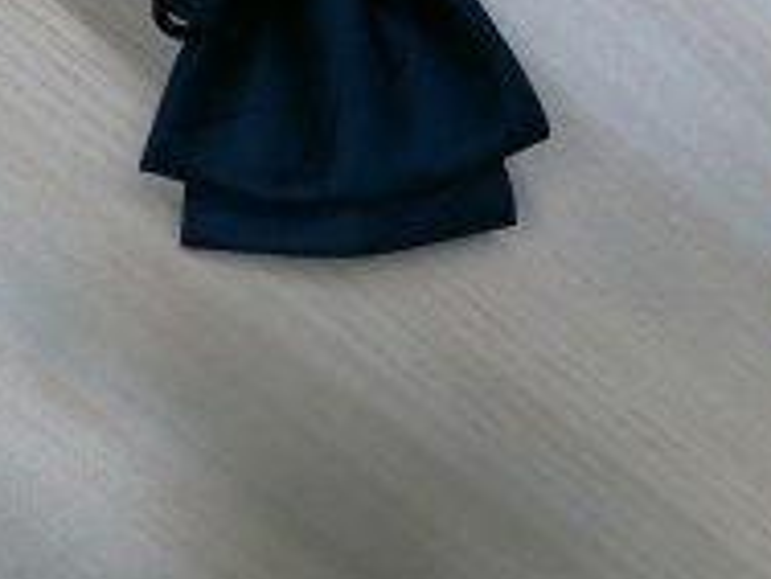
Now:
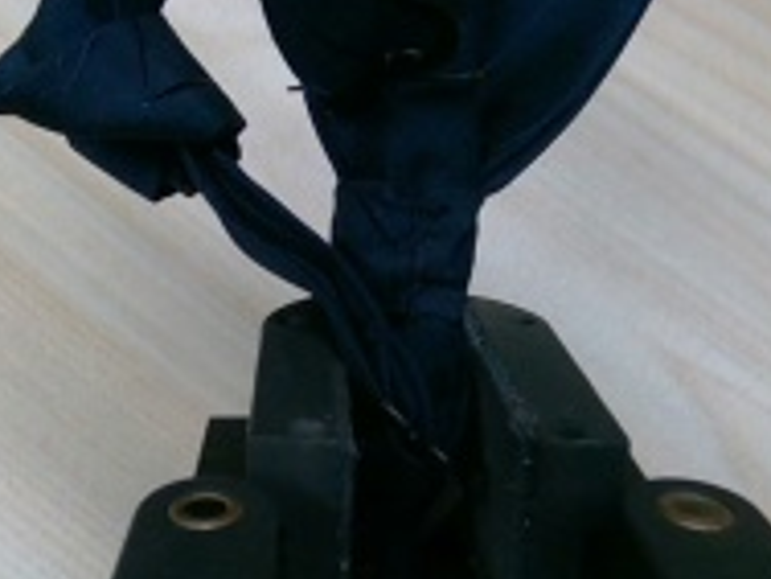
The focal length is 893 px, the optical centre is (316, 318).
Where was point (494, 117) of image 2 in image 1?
moved
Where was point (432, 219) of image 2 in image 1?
moved
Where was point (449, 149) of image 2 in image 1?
moved
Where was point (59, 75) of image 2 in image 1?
moved
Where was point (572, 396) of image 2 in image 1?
on the gripper
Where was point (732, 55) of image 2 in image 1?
out of view
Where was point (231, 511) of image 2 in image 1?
on the gripper
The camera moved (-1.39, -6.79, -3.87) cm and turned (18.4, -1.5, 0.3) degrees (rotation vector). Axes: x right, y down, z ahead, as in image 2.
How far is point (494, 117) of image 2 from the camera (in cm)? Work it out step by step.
Same point in image 1: it moved, so can't triangulate
Depth ~ 9.1 cm
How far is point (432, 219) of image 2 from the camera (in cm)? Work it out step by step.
Same point in image 1: it moved, so can't triangulate
Depth ~ 9.1 cm
